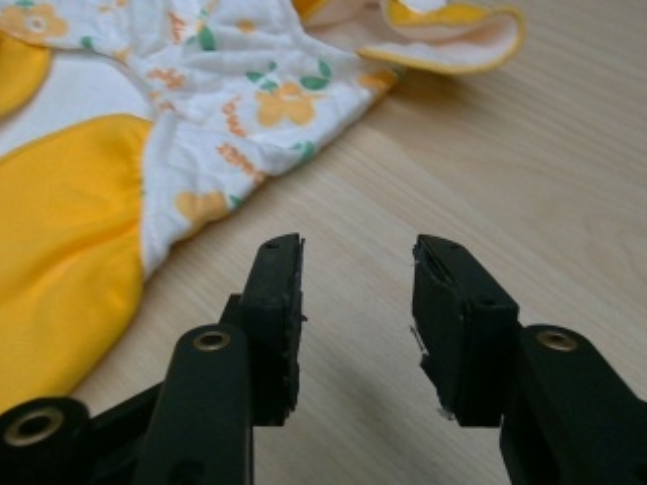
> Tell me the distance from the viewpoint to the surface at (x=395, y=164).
The camera is 18.2 cm from the surface at (x=395, y=164).
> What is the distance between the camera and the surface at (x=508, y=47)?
Depth: 16.4 cm.
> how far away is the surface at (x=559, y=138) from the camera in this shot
Looks like 19.2 cm.
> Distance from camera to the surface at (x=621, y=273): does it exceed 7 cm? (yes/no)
yes
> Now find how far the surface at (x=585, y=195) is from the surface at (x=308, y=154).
Around 11.2 cm.
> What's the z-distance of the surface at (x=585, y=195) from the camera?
Estimated at 17.5 cm.
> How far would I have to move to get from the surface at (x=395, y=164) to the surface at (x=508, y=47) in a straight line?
roughly 6.0 cm
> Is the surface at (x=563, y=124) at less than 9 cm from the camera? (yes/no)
no
